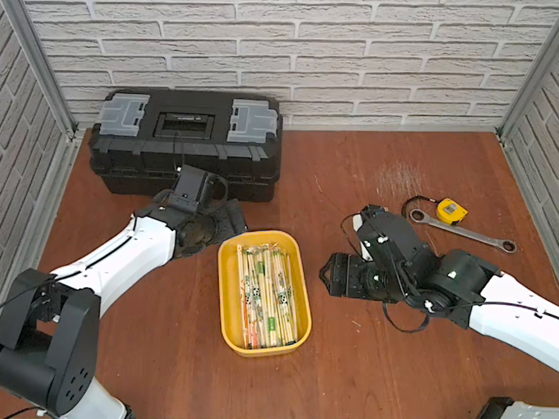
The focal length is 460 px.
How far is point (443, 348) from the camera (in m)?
0.874
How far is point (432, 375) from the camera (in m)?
0.844
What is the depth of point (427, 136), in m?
1.220
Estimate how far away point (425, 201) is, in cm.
108.6
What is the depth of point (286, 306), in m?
0.888
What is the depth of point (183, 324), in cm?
89.8
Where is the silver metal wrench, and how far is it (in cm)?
(418, 215), 105.3 cm
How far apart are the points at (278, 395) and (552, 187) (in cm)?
78.9
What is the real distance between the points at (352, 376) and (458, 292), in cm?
39.6
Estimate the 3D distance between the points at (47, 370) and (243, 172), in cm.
58.7
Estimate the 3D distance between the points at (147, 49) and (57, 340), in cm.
78.8
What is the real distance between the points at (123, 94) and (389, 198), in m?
0.667
